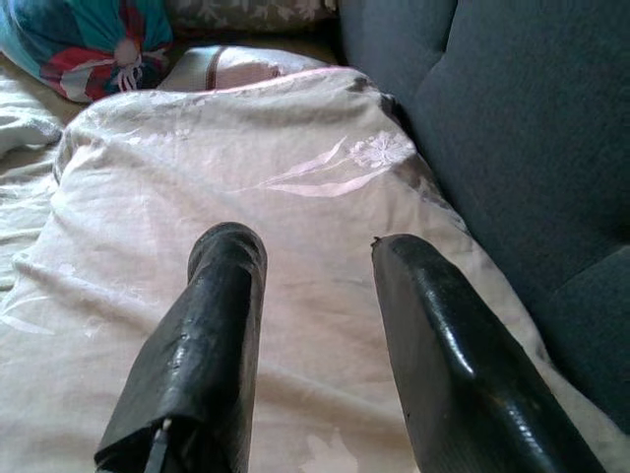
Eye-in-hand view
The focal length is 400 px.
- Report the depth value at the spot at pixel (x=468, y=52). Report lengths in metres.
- about 0.285 m
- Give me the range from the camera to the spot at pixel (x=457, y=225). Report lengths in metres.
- about 0.260 m
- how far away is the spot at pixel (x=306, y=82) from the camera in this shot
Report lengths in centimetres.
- about 39.0 cm
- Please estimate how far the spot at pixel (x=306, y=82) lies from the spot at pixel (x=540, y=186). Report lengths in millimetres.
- about 249 mm
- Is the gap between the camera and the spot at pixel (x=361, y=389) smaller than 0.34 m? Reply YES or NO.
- YES
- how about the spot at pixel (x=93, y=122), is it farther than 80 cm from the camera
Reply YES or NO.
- NO
